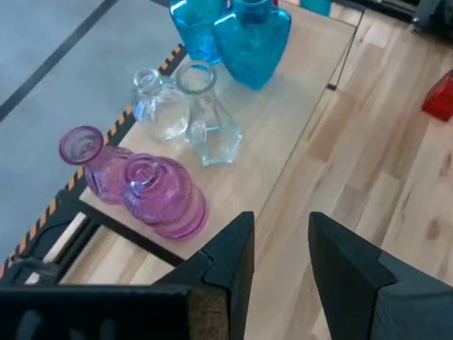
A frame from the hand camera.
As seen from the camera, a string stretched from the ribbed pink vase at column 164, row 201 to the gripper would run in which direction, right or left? Right
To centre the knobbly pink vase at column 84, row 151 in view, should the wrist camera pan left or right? Left
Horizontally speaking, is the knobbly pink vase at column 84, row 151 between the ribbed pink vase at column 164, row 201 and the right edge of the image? No
